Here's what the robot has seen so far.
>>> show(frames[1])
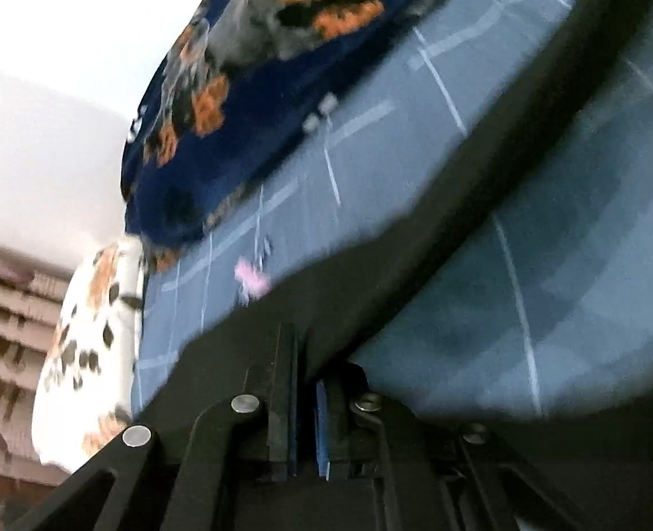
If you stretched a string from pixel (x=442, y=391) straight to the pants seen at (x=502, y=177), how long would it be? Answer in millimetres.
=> 114 mm.
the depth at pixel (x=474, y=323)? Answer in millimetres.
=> 171 mm.
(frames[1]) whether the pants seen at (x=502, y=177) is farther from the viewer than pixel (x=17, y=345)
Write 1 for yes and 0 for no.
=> 0
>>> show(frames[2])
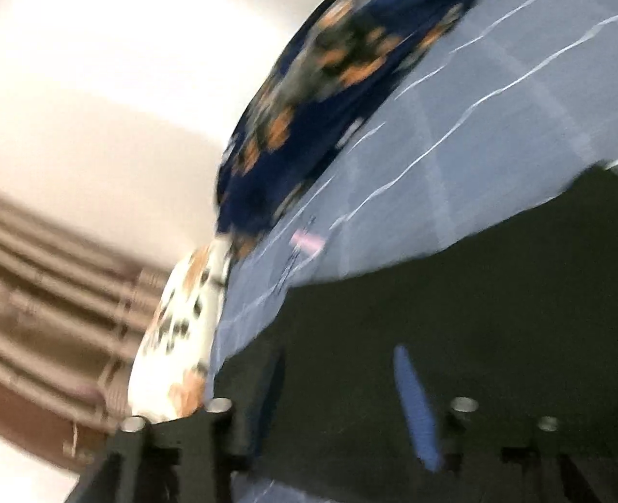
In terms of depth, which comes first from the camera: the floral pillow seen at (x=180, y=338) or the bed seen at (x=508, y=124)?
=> The bed.
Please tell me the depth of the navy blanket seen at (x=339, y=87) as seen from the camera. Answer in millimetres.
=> 381 mm.
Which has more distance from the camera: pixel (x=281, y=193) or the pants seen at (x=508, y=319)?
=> Pixel (x=281, y=193).
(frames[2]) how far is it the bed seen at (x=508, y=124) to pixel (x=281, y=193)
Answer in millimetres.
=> 414 mm.
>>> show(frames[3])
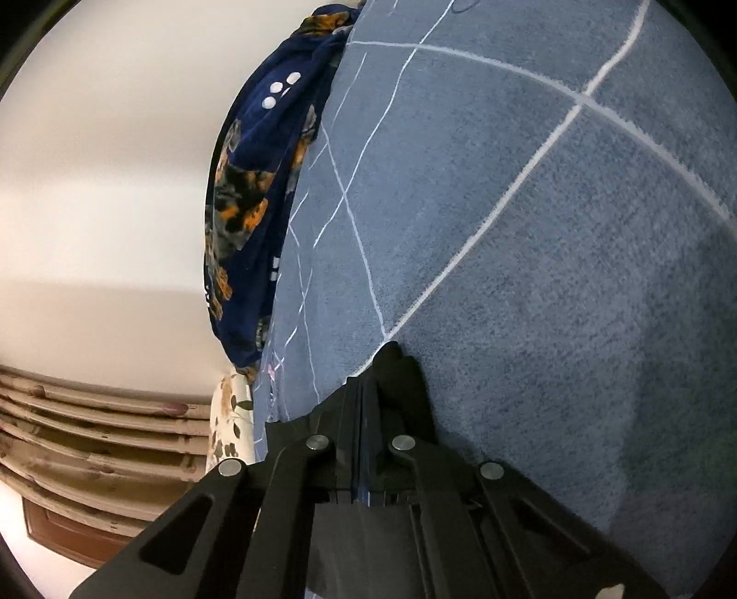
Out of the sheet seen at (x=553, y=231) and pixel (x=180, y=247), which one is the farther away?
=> Pixel (x=180, y=247).
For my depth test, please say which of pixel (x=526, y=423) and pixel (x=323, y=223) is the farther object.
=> Pixel (x=323, y=223).
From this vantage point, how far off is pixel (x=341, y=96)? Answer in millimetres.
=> 243 mm.
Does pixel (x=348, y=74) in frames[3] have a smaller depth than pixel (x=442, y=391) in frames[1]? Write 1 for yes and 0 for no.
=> 0
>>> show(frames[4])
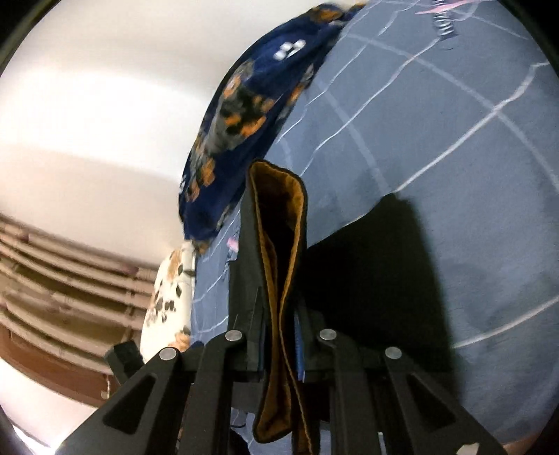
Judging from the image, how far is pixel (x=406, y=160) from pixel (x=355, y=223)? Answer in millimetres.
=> 73 mm.
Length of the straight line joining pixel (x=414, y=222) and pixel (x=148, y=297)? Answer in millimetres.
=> 1343 mm.
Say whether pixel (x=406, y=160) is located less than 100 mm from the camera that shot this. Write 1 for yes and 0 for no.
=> 0
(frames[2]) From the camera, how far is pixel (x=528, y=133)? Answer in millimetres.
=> 157 mm.
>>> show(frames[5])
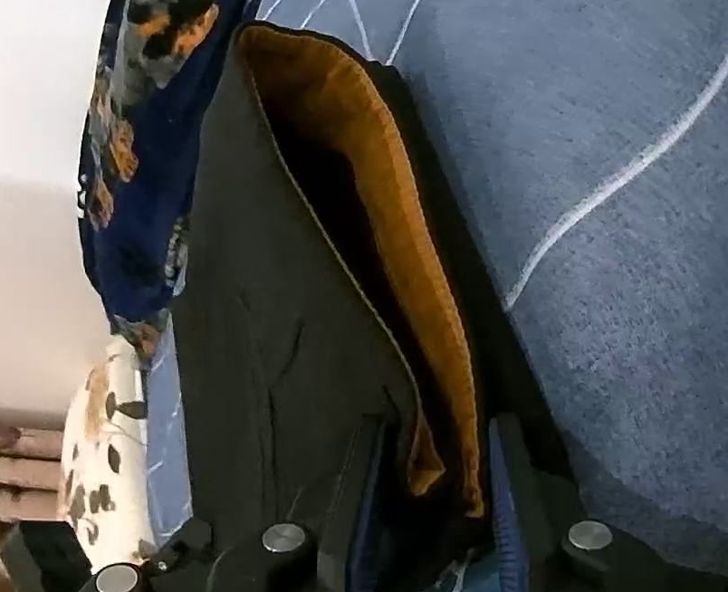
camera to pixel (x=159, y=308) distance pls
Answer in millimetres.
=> 753 mm.
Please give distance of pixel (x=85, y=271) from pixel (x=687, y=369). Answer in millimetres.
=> 979 mm.
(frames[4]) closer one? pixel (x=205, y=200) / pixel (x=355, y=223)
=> Pixel (x=355, y=223).
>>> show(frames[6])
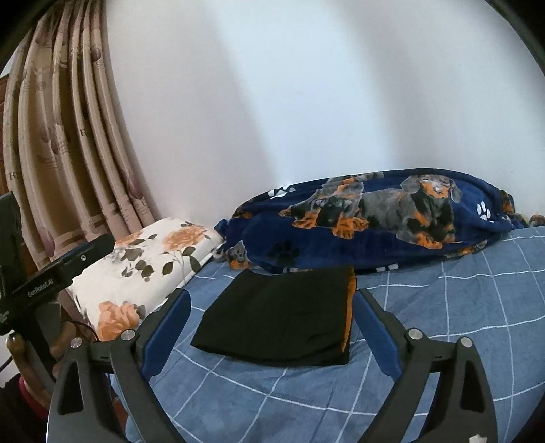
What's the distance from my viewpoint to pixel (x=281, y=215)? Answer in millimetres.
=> 546 mm.
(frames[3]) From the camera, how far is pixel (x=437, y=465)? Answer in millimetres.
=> 64 mm.
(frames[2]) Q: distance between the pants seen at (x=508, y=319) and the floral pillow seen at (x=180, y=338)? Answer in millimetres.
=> 840 mm.
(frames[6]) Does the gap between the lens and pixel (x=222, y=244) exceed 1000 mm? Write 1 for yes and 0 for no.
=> 0
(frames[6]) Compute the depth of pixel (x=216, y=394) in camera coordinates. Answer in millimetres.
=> 260 mm.
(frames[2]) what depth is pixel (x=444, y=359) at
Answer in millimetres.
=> 150 mm.
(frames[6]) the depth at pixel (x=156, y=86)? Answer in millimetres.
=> 628 mm.
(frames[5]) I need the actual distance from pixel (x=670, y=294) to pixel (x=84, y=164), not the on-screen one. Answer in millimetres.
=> 823 mm.
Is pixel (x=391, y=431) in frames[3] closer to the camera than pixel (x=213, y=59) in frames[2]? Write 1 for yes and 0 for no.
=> 1
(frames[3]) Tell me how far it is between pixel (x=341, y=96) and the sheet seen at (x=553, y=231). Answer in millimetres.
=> 294 mm.
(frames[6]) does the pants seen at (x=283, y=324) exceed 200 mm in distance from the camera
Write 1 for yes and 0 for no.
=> 1
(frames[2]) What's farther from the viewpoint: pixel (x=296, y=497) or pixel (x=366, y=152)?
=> Pixel (x=366, y=152).
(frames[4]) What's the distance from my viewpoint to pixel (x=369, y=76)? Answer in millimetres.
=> 204 mm.
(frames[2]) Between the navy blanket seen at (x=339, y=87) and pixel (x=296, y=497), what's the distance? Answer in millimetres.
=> 499 mm.
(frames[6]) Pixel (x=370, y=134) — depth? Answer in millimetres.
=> 450 mm.
